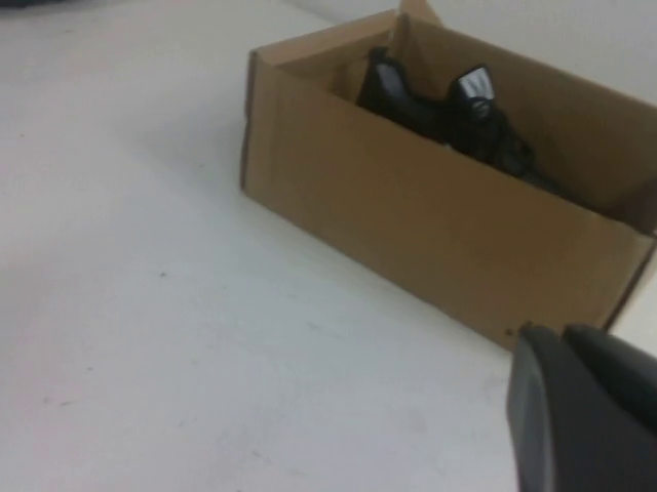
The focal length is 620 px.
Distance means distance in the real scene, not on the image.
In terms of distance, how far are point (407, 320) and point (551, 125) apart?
0.798 ft

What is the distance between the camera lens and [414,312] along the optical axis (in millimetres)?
462

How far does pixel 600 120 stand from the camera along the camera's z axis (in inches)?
20.88

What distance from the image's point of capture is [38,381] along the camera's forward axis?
0.370 m

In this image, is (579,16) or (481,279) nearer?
(481,279)

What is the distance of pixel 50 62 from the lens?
741mm

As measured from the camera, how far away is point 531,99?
56.4cm

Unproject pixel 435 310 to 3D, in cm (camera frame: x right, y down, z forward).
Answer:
(8.8, 4.3, 46.6)

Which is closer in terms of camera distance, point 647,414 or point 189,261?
point 647,414

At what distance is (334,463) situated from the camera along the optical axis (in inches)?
13.84

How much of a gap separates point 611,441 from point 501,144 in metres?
0.472

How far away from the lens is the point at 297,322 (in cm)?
43.8

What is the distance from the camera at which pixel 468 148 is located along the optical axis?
0.521 meters

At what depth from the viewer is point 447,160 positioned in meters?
0.401

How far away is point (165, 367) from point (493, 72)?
0.400m

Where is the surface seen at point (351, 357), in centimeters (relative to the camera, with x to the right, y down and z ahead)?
(2.2, 7.1, 41.8)

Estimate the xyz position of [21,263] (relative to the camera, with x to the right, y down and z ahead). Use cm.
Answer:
(-21.5, 0.8, 44.9)

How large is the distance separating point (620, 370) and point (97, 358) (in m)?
0.351

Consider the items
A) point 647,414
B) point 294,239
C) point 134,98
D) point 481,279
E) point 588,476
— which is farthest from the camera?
point 134,98

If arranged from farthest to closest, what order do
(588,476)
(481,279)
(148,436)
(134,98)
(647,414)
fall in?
(134,98), (481,279), (148,436), (647,414), (588,476)

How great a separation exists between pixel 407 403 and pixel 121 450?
0.172 m

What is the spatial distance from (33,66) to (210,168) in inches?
11.72

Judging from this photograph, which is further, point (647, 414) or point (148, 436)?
point (148, 436)
